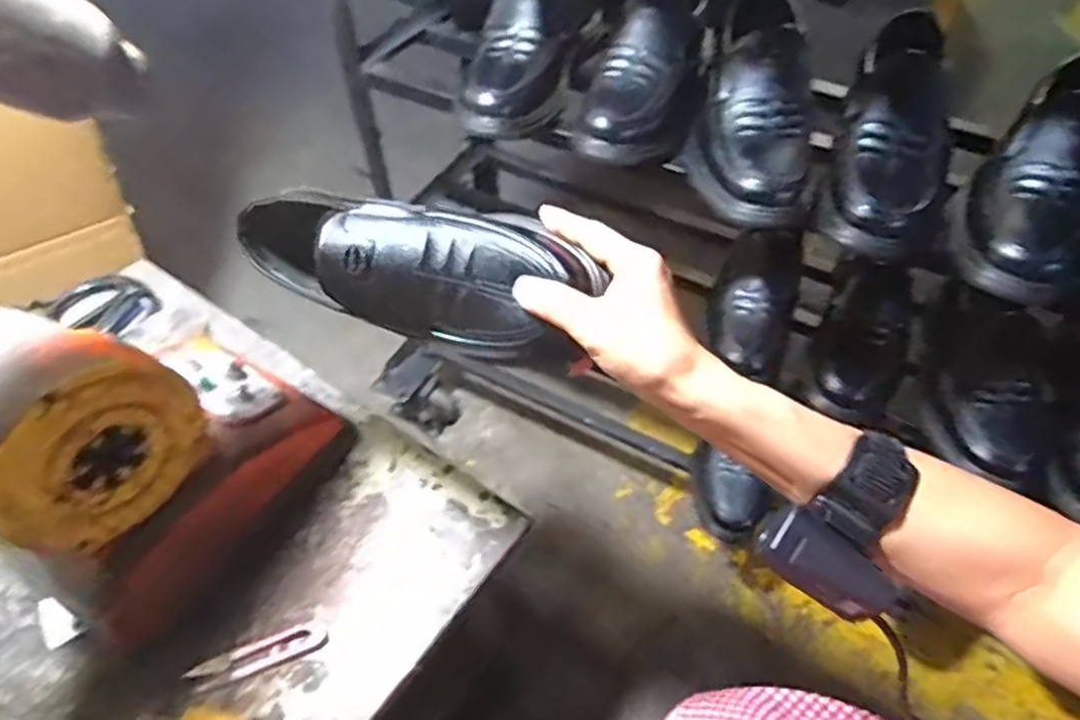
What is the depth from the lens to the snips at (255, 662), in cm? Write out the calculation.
Edge pixels: (184, 679), (325, 629)
True span across the view ≈ 11.2 cm
Span in the image = sqrt((325 - 184)^2 + (679 - 629)^2) = 150 px
Focal length ≈ 680 px
Depth = focal length * true span / span in the image = 680 * 11.2 / 150 = 50.8 cm
